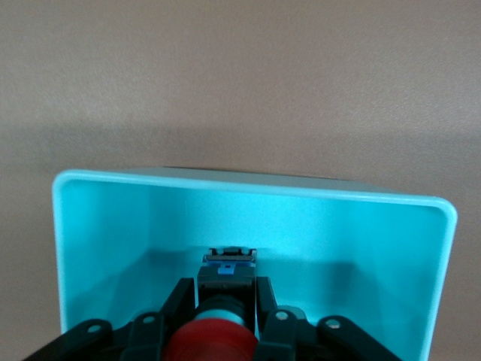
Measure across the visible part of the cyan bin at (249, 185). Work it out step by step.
True span: about 15.3 cm
Edges: (57, 243), (444, 276)
Apparent span = sqrt((444 - 57)^2 + (276 - 243)^2) = 388 px
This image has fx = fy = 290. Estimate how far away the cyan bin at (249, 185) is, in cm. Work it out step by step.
Depth = focal length * true span / apparent span = 290 * 15.3 / 388 = 11.4 cm
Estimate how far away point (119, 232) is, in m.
0.152
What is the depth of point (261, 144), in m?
0.169
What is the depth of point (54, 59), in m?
0.167
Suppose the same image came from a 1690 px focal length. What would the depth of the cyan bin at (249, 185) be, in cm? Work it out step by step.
Depth = focal length * true span / apparent span = 1690 * 15.3 / 388 = 66.6 cm
